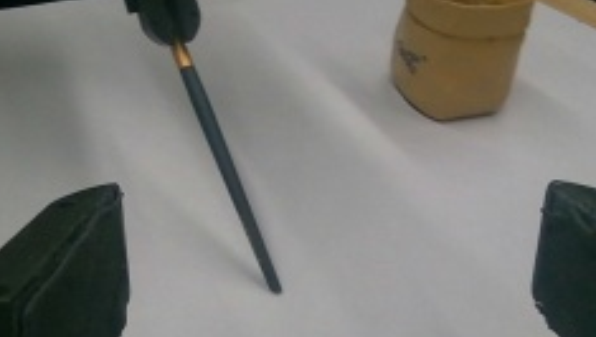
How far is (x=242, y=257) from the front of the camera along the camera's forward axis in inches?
10.06

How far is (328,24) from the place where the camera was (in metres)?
0.472

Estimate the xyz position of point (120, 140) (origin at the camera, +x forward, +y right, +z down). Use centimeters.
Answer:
(32.6, -10.6, -1.7)

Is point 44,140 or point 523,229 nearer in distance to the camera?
point 523,229

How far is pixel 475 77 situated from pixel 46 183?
0.827ft

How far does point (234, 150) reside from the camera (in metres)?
0.322

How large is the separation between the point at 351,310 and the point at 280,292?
32 millimetres

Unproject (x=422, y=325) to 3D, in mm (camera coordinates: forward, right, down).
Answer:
(228, 51, 65)

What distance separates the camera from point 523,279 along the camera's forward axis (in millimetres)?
250

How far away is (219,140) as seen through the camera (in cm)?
24.9

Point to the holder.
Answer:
[457,46]

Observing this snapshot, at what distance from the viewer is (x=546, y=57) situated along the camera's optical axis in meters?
0.433

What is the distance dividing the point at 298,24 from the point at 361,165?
20.0 cm

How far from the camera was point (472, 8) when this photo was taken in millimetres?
305

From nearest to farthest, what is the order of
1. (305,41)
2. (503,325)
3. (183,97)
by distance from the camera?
(503,325)
(183,97)
(305,41)

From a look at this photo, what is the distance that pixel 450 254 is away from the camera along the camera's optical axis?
10.28 inches

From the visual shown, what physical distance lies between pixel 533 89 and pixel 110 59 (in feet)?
1.003

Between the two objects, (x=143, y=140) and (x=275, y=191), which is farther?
(x=143, y=140)

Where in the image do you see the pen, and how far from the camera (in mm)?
(229, 171), 248 mm
